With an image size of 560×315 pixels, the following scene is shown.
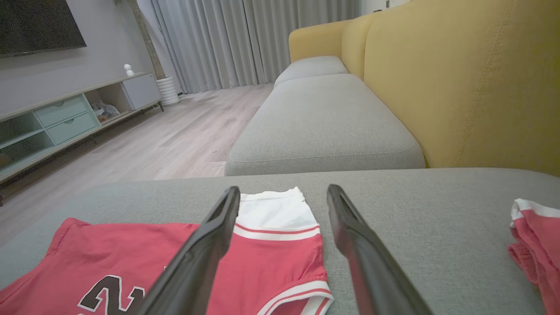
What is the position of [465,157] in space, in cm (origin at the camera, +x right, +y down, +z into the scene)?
(41.0, -3.9, 46.7)

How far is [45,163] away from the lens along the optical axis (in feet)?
6.051

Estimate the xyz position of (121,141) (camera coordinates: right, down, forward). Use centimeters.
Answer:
(-151.8, -32.8, 202.8)

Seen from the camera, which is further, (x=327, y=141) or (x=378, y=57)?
(x=378, y=57)

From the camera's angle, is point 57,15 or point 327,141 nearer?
point 327,141

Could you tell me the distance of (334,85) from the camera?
1068mm

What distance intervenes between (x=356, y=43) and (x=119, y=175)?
187.0 centimetres

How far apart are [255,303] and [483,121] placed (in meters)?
0.531

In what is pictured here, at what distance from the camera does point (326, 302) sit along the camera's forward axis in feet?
0.692

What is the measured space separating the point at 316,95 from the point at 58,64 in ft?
8.372

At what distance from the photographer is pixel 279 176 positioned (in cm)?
44.8

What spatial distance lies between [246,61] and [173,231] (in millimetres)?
3634

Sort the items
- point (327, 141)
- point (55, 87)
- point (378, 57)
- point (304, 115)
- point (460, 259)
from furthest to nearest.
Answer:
point (55, 87), point (378, 57), point (304, 115), point (327, 141), point (460, 259)

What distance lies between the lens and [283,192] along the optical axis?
0.371 m

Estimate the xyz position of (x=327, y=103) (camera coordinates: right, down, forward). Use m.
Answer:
(0.180, -0.277, 0.827)

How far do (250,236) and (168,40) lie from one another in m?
4.152

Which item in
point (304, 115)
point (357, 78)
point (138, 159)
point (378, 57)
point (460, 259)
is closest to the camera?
point (460, 259)

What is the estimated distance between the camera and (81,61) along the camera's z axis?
6.941ft

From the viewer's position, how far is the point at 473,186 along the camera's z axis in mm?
331

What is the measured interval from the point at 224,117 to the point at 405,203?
6.948ft

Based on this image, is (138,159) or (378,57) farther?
(138,159)

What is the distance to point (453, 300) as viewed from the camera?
0.643 feet

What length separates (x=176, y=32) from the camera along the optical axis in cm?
326.4
